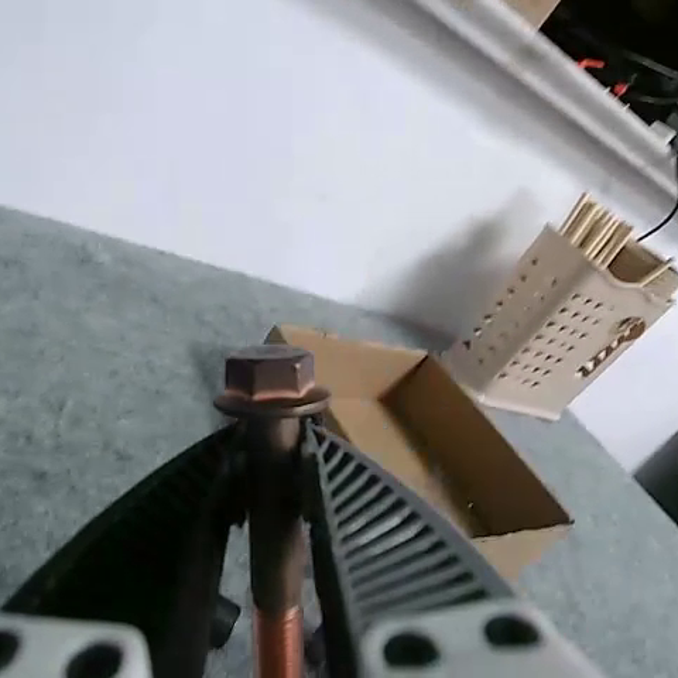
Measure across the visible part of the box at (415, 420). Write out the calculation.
Physical size ≈ 19.2 cm
Edges: (309, 329), (556, 540)
Size in pixels = √((556 − 309)² + (540 − 329)²) = 325 px
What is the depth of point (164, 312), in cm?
41.9
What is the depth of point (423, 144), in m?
0.525
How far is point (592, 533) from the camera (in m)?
0.497
